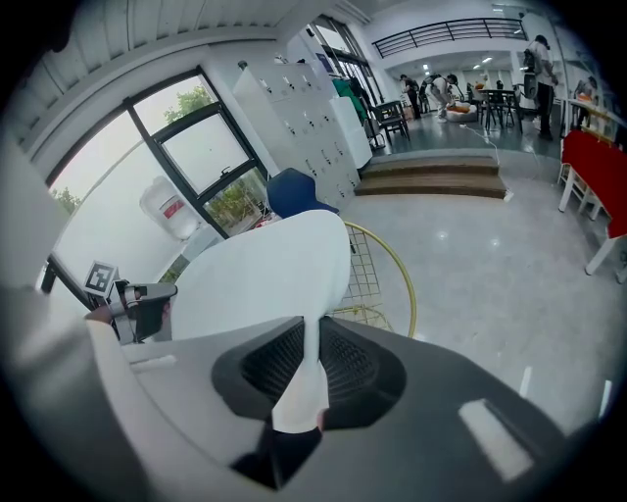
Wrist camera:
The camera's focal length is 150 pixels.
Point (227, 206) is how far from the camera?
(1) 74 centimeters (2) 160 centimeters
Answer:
2
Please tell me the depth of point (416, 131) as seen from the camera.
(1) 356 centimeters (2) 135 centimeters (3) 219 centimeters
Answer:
3
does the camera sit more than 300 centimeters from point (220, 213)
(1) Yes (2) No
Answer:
2
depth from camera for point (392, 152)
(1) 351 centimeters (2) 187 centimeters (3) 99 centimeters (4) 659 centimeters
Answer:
2
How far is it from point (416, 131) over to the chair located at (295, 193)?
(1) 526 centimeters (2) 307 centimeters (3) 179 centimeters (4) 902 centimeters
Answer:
2
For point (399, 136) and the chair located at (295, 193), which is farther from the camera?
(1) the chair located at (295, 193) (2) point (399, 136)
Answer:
2
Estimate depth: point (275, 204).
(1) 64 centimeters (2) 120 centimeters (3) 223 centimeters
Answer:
2
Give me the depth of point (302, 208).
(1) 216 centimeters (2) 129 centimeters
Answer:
2
